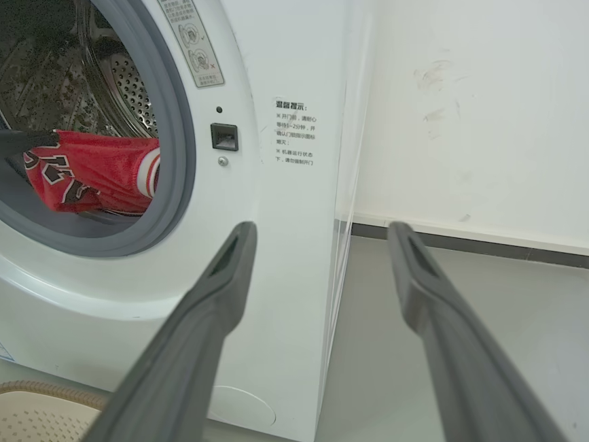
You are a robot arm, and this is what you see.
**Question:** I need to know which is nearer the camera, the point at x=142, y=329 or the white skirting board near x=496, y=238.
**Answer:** the point at x=142, y=329

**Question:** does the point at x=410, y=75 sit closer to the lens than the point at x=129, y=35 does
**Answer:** no

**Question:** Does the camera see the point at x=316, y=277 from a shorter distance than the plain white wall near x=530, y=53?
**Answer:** yes

